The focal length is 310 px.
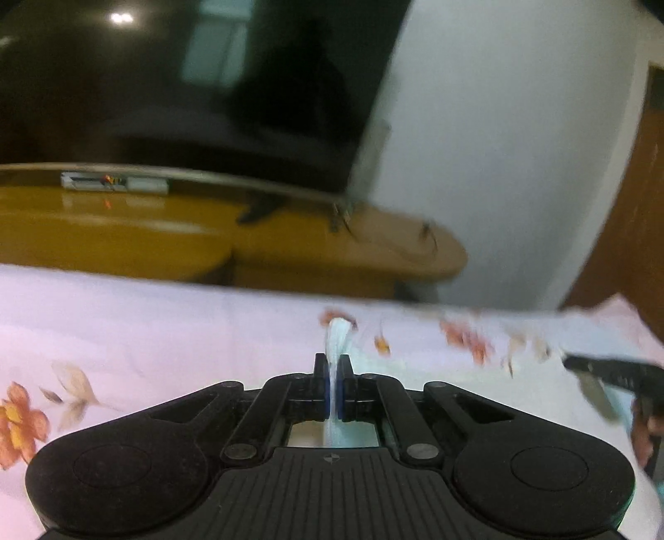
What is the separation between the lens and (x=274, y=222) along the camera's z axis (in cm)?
63.6

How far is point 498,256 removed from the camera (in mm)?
1281

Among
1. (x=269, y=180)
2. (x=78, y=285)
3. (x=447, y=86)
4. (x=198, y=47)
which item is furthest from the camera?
(x=447, y=86)

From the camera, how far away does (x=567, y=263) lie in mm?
1470

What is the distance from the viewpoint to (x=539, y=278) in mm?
1462

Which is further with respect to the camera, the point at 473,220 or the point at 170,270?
the point at 473,220

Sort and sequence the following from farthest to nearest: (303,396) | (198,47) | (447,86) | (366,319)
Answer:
(447,86) > (198,47) > (366,319) > (303,396)

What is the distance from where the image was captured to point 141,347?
0.18 meters

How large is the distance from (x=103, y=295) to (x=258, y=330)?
13.4 centimetres

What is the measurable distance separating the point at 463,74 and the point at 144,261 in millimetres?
1074

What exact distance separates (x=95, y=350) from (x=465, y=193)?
3.897ft

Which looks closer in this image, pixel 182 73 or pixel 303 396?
pixel 303 396

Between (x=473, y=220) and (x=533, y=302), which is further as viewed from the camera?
(x=533, y=302)

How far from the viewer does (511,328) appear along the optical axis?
377 millimetres

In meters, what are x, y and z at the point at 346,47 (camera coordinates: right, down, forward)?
(0.031, -0.501, 0.509)

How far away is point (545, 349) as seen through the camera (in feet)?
1.15

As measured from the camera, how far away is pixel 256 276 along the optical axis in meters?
0.56

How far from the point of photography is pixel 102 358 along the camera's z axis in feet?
0.51

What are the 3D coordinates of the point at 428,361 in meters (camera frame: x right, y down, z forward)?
(0.087, 0.066, 0.267)

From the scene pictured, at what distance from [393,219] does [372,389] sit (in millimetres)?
882

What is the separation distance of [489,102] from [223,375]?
118.8cm

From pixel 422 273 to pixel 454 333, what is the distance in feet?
1.21

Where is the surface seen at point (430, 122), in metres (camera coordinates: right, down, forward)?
(0.324, -0.541, 0.885)
